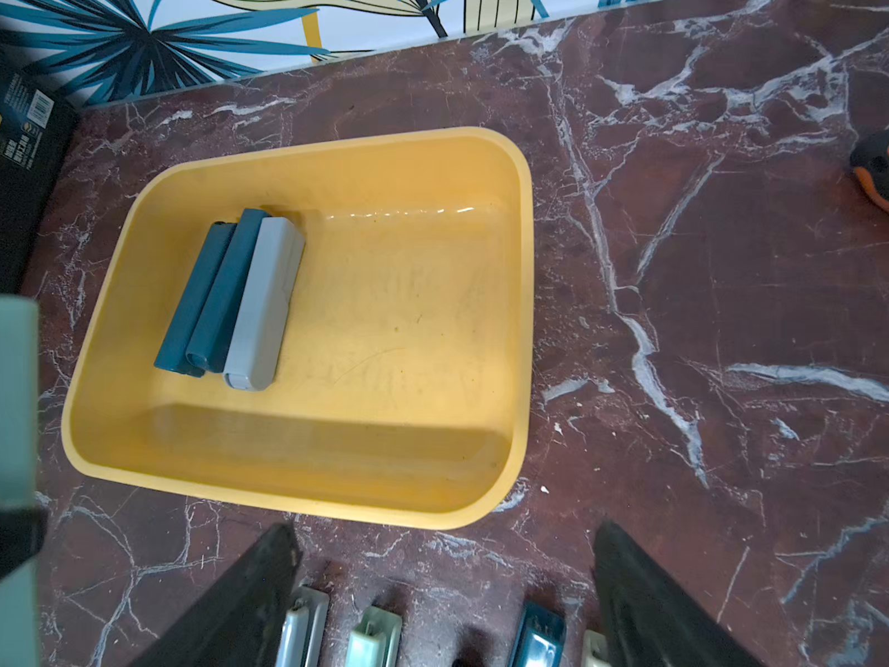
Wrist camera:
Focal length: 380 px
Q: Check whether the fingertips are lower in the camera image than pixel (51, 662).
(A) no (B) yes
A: (A) no
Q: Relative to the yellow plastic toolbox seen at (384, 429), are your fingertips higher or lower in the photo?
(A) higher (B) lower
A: (B) lower
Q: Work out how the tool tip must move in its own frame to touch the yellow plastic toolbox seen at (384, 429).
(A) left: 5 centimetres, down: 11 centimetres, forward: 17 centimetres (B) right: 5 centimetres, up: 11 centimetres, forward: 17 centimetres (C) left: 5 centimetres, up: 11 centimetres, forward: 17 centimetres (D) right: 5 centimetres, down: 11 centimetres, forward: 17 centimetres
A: (A) left: 5 centimetres, down: 11 centimetres, forward: 17 centimetres
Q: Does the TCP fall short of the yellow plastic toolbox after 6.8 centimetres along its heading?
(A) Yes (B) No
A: (A) Yes
